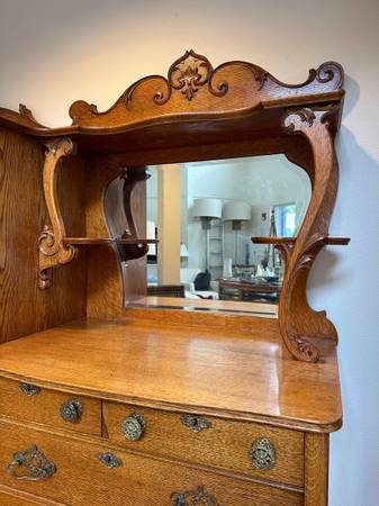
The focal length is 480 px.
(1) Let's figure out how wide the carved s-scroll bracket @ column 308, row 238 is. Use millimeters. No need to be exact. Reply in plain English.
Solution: Close to 104 millimetres.
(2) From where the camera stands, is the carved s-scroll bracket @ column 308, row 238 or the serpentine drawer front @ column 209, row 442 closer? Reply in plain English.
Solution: The serpentine drawer front is closest.
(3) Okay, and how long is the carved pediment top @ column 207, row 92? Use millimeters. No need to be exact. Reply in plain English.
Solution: Approximately 675 millimetres.
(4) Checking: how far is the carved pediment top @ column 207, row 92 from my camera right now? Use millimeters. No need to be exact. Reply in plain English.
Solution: It's 1167 millimetres away.
